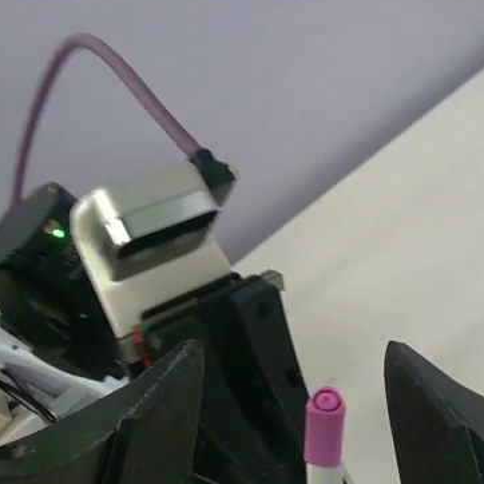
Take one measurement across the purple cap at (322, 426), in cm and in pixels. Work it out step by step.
Physical span ≈ 1.2 cm
Opposite edges: (306, 425), (342, 428)
Span in pixels = sqrt((342 - 306)^2 + (428 - 425)^2) = 36 px
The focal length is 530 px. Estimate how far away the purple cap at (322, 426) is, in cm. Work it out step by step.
Distance from the camera = focal length * physical span / span in pixels = 530 * 1.2 / 36 = 17.7 cm
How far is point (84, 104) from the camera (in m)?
0.62
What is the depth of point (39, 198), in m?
0.26
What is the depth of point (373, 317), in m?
0.64
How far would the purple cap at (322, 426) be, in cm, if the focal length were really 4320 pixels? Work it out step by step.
Distance from the camera = focal length * physical span / span in pixels = 4320 * 1.2 / 36 = 144.0 cm
